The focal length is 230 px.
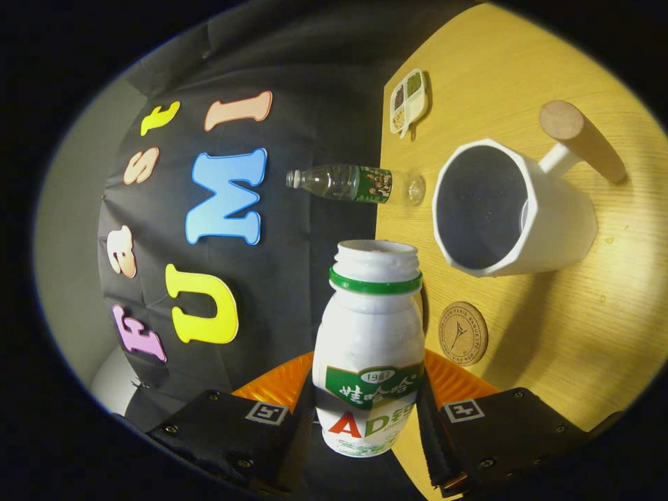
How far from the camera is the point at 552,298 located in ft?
0.37

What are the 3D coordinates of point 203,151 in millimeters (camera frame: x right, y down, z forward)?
(-462, -386, 618)

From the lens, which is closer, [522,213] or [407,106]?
[522,213]

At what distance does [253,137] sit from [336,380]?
0.77 meters

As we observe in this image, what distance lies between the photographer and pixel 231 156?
2.046 feet

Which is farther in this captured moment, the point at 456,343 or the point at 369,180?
the point at 369,180

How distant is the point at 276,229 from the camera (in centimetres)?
64.8

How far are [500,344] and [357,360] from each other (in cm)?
17.4

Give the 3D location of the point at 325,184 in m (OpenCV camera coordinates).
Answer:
(-0.015, -0.109, 0.319)

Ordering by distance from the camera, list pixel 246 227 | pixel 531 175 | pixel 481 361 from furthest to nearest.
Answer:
pixel 246 227 > pixel 481 361 > pixel 531 175

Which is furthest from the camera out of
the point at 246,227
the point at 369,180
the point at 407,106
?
the point at 246,227

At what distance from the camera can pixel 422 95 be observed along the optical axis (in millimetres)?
298

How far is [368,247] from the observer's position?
0.321 ft

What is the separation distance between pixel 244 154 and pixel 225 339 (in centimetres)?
68.8

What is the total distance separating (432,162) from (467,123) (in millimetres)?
108

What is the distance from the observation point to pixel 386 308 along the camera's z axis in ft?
0.29

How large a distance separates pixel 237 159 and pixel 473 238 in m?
0.71

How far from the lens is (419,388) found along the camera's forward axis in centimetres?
9.4

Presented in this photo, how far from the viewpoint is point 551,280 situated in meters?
0.12

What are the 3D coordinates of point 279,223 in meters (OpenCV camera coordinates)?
(-0.160, -0.091, 0.647)

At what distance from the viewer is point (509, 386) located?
0.13 metres

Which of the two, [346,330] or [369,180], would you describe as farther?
[369,180]

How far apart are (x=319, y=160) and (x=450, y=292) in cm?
56.3
